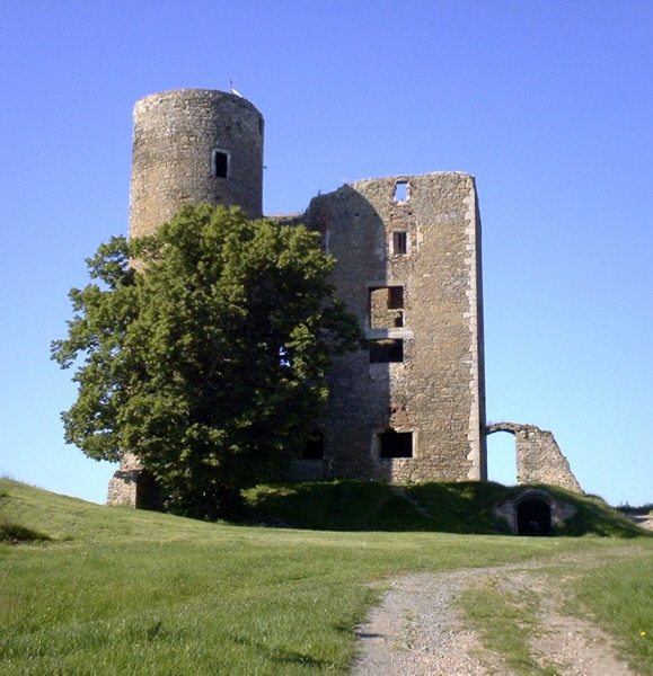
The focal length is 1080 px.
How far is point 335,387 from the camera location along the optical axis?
116 feet

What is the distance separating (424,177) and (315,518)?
12693mm

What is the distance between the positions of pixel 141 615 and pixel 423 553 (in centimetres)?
787

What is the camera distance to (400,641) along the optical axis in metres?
12.1

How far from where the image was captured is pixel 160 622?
11.2m

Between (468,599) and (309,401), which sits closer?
(468,599)

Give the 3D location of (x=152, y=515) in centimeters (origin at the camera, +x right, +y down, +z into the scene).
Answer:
(-411, 421, 2545)

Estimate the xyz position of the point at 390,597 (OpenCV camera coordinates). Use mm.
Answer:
(863, 3489, 14430)

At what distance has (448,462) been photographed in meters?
33.7

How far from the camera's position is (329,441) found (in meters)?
35.0

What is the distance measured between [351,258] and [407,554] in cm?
1852

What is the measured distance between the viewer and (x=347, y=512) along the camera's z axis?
3112 centimetres

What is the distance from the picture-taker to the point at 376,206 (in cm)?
3653

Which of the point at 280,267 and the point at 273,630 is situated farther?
the point at 280,267

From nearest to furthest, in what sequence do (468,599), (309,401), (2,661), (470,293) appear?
(2,661)
(468,599)
(309,401)
(470,293)

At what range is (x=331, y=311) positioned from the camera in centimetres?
2978

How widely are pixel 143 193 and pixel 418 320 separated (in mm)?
9993

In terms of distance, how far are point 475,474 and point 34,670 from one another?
25.1 m

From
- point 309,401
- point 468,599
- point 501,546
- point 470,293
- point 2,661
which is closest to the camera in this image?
point 2,661

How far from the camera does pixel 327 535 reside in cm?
2358

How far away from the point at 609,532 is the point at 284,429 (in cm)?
971

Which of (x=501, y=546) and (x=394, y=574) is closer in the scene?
(x=394, y=574)

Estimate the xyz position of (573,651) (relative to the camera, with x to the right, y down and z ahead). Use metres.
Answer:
(2.82, 3.59, 12.27)
